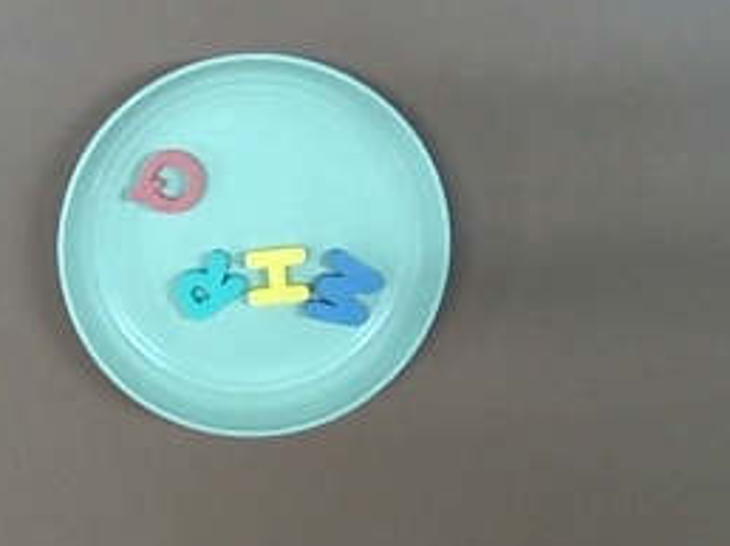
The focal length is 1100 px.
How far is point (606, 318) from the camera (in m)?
0.602
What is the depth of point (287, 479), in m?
0.613
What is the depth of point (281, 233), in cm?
57.8
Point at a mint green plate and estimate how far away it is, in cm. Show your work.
Location: (315, 165)
Endpoints: (58, 244), (448, 244)
Apparent size = 448 − 58 = 390 px
True size ≈ 19.9 cm
Depth = focal length × true size / apparent size = 1100 × 19.9 / 390 = 56.1 cm
